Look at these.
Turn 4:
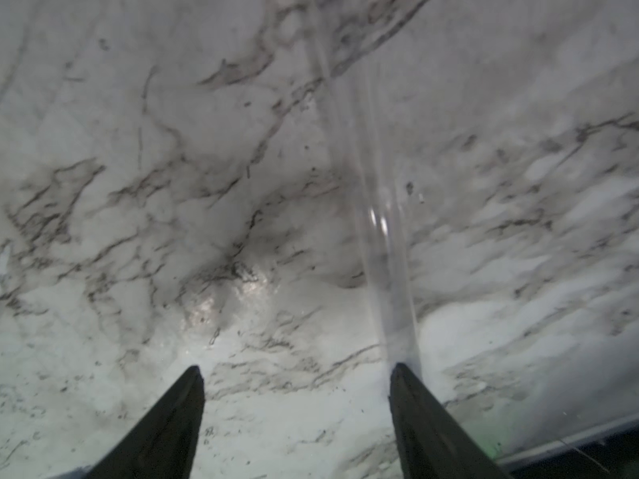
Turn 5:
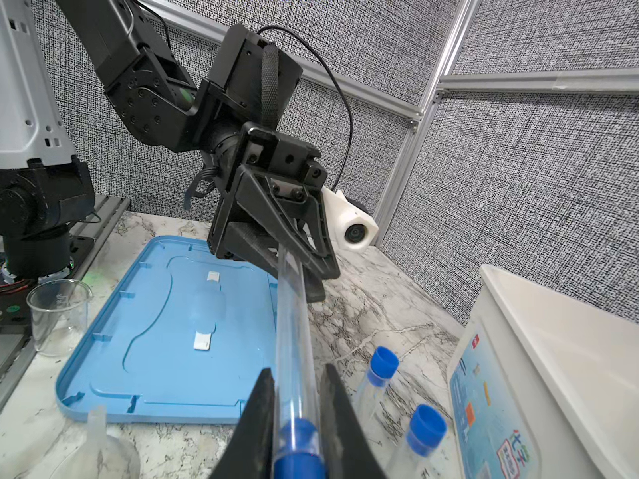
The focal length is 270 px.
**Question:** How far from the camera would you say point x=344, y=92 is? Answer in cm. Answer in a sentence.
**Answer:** Point x=344, y=92 has a depth from the camera of 68.7 centimetres.

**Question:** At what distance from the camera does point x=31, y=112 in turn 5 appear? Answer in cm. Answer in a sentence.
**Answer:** Point x=31, y=112 in turn 5 sits 24.6 centimetres from the camera.

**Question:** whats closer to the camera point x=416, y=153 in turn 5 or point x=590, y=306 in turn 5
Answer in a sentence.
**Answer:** Weighing point x=416, y=153 in turn 5 against point x=590, y=306 in turn 5 for camera distance, the nearer is point x=590, y=306 in turn 5.

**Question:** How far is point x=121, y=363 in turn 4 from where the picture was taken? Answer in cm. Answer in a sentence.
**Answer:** The camera's distance to point x=121, y=363 in turn 4 comes out to 10.7 centimetres.

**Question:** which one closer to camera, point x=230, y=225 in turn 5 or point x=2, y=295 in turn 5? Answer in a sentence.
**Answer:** Of point x=230, y=225 in turn 5 and point x=2, y=295 in turn 5, the one in front from the camera's view is point x=230, y=225 in turn 5.

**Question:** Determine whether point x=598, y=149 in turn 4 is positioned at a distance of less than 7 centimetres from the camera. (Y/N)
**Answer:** N

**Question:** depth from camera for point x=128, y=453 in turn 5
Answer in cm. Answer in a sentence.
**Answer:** Point x=128, y=453 in turn 5 sits 21.4 centimetres from the camera.

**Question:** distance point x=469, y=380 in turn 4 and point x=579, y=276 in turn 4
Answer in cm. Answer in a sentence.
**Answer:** Point x=579, y=276 in turn 4 lies at a distance from point x=469, y=380 in turn 4 of about 5.9 centimetres.

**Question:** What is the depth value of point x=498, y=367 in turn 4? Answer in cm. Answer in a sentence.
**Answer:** Point x=498, y=367 in turn 4 lies at roughly 12.9 centimetres from the camera.

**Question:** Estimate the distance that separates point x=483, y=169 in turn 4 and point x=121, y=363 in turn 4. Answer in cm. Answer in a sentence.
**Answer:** The estimated distance from point x=121, y=363 in turn 4 to point x=483, y=169 in turn 4 is 15.4 centimetres.

